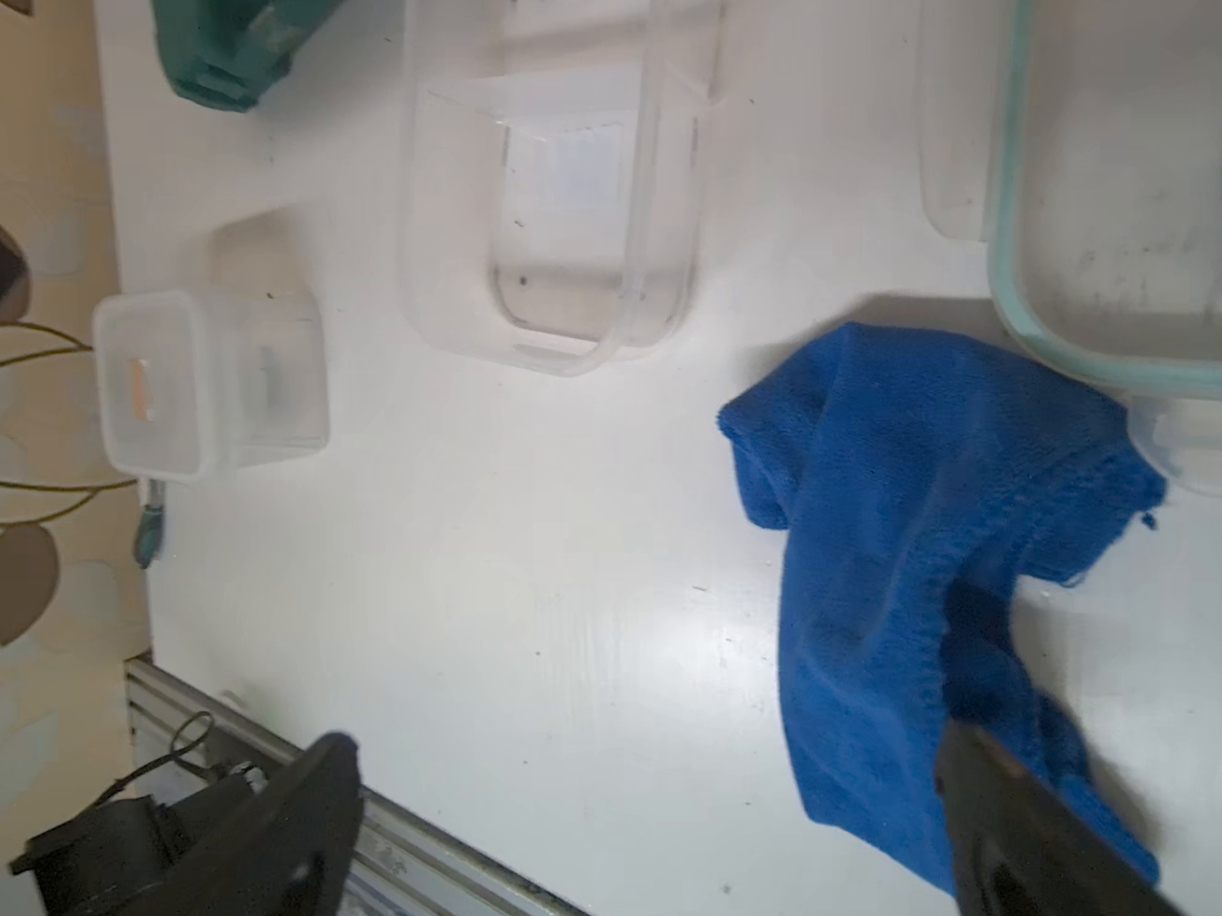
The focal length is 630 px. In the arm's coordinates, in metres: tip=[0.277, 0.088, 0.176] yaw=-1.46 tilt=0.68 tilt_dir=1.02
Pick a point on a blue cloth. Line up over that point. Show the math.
Blue cloth: at (892, 545)
Where the gripper would land: (850, 563)
Offset right in the image ≈ 0.013 m
Offset up in the image ≈ 0.007 m
Image right, in the arm's axes = (cos(yaw), sin(yaw)) = (cos(-1.46), sin(-1.46)) = (0.111, -0.994)
Image up, in the arm's axes = (-sin(yaw), cos(yaw)) = (0.994, 0.111)
Move = offset right × image right + offset up × image up = 0.013 × (0.111, -0.994) + 0.007 × (0.994, 0.111) = (0.008, -0.012) m
Goal = tip + move = (0.277, 0.088) + (0.008, -0.012) = (0.285, 0.076) m
Length of the move = √(0.008² + (-0.012)²) = 0.014 m
Lined up before moving (within 0.02 m)? 0.014 < 0.02, so yes
